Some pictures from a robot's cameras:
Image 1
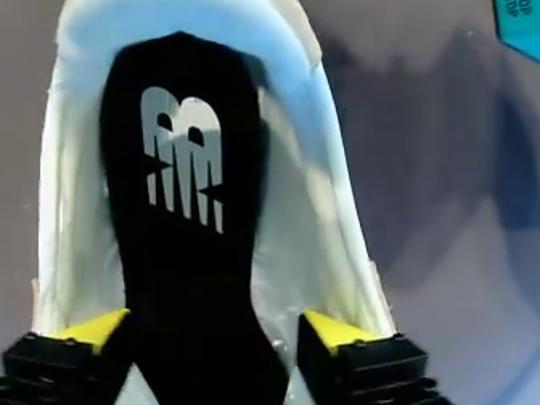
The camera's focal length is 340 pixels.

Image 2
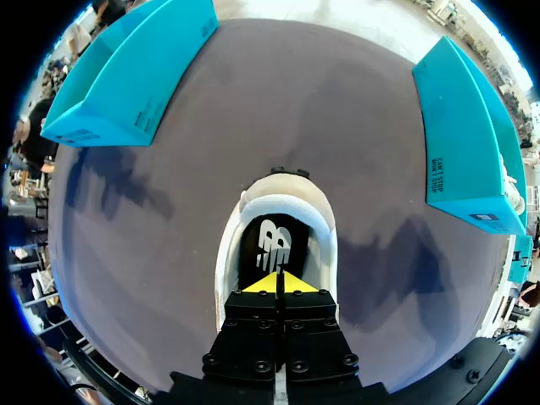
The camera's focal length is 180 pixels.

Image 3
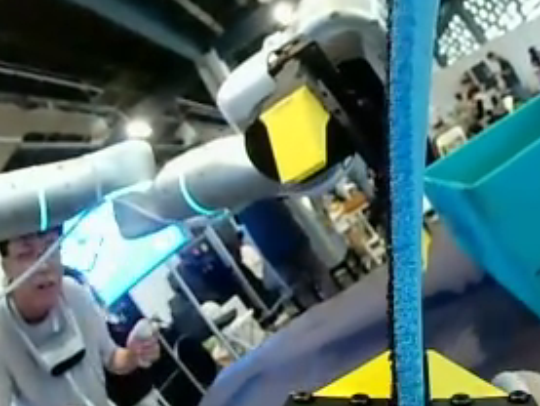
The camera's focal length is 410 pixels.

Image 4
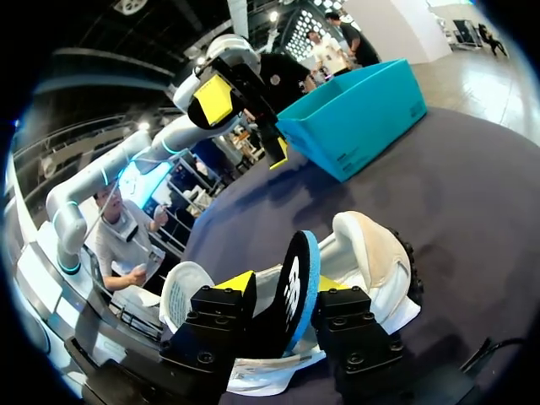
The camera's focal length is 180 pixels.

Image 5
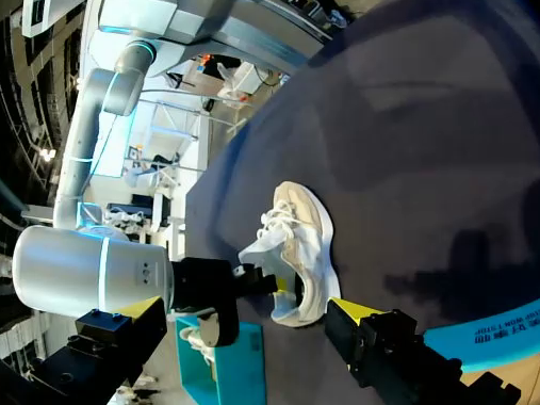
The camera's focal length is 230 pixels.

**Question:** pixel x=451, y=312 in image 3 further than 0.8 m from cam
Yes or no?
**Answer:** No

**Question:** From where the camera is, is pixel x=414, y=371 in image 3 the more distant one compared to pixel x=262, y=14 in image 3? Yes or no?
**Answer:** No

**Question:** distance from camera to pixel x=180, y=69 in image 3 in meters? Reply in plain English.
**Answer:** The depth of pixel x=180, y=69 in image 3 is 7.154 m.

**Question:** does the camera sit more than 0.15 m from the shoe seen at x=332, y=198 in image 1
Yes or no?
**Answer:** No

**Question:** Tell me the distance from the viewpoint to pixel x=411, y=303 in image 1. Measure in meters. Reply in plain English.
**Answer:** Pixel x=411, y=303 in image 1 sits 0.222 m from the camera.

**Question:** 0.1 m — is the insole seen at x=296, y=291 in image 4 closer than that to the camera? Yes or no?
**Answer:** Yes

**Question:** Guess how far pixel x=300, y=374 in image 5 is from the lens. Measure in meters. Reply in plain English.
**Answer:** The scene depth at pixel x=300, y=374 in image 5 is 0.387 m.

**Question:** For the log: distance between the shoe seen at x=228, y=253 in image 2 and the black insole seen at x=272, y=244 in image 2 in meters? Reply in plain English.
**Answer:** The black insole seen at x=272, y=244 in image 2 lies at a distance from the shoe seen at x=228, y=253 in image 2 of about 0.039 m.

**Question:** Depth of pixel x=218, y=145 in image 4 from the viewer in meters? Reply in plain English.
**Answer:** The picture puts pixel x=218, y=145 in image 4 at a depth of 2.828 m.

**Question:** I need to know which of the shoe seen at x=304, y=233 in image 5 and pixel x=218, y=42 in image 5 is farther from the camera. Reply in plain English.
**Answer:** Of the shoe seen at x=304, y=233 in image 5 and pixel x=218, y=42 in image 5, the one sitting further away is pixel x=218, y=42 in image 5.

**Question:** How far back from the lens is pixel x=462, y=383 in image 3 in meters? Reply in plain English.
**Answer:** The camera sees pixel x=462, y=383 in image 3 at a depth of 0.083 m.

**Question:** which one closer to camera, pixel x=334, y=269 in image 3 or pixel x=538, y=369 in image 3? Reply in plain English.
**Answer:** Between pixel x=334, y=269 in image 3 and pixel x=538, y=369 in image 3, the one that comes first in depth is pixel x=538, y=369 in image 3.

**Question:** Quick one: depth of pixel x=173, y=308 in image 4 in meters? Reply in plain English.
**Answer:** Pixel x=173, y=308 in image 4 sits 0.084 m from the camera.

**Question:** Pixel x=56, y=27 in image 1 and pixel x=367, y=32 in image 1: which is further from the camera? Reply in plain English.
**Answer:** Comparing pixel x=367, y=32 in image 1 and pixel x=56, y=27 in image 1, the more distant object is pixel x=367, y=32 in image 1.

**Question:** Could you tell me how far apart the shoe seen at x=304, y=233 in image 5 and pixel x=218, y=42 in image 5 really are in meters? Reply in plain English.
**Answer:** The straight-line distance between the shoe seen at x=304, y=233 in image 5 and pixel x=218, y=42 in image 5 is 0.813 m.

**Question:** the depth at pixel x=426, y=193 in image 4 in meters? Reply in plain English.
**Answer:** The depth of pixel x=426, y=193 in image 4 is 0.181 m.

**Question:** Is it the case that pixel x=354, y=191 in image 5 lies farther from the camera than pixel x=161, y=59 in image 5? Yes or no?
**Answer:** No

